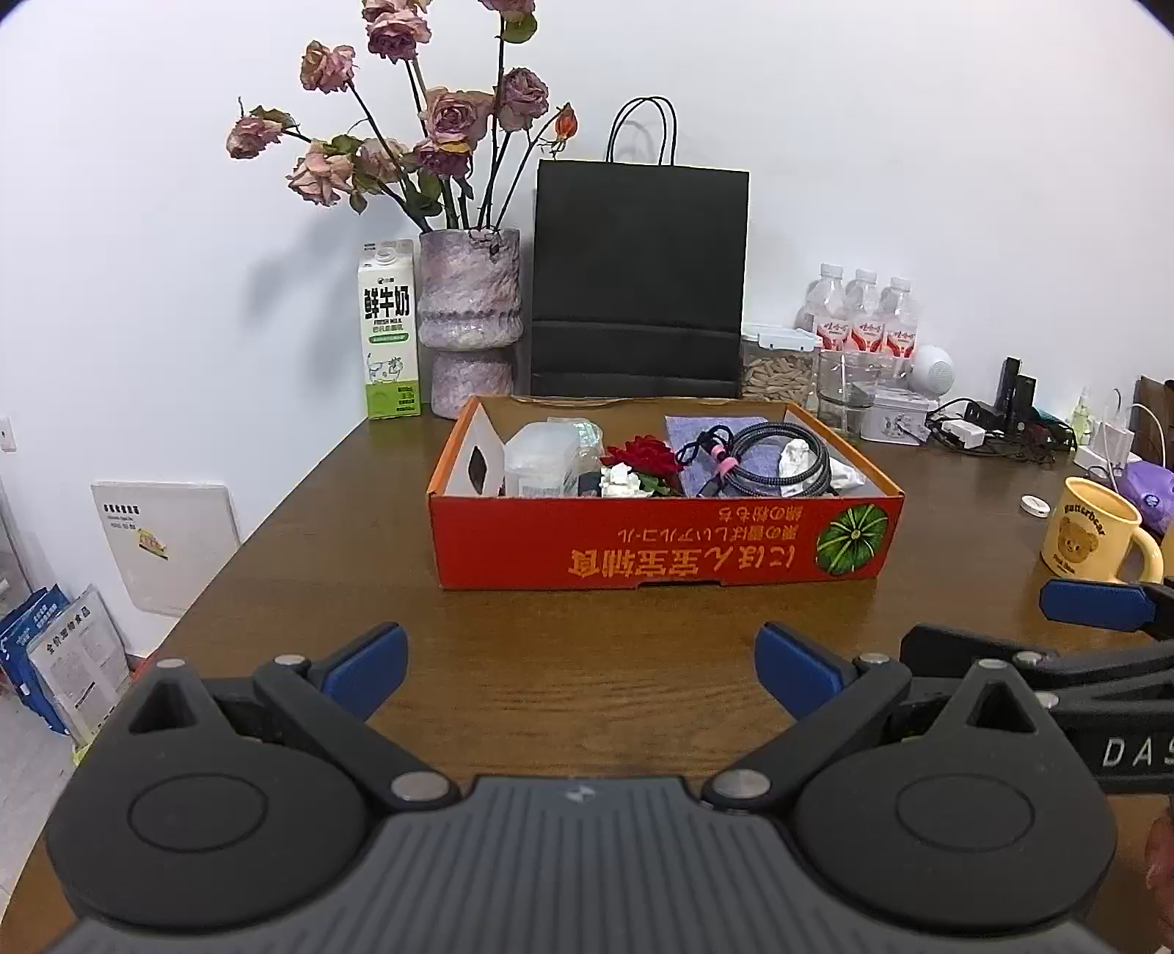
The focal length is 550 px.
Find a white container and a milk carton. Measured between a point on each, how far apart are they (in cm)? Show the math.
White container: pixel (544, 452), depth ≈ 37.4 cm
Milk carton: pixel (385, 269), depth ≈ 61.7 cm
Difference in the image plane ≈ 33.5 cm
Depth difference = 61.7 - 37.4 = 24.3 cm
Straight-line distance = sqrt(difference in the image plane^2 + depth difference^2) = sqrt(33.5^2 + 24.3^2) = 41.4 cm
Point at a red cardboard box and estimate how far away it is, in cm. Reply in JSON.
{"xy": [491, 541], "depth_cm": 33.9}
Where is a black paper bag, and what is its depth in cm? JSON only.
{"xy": [637, 249], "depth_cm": 59.9}
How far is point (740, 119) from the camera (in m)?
0.611
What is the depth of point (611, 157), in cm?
63.2
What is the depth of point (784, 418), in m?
0.550
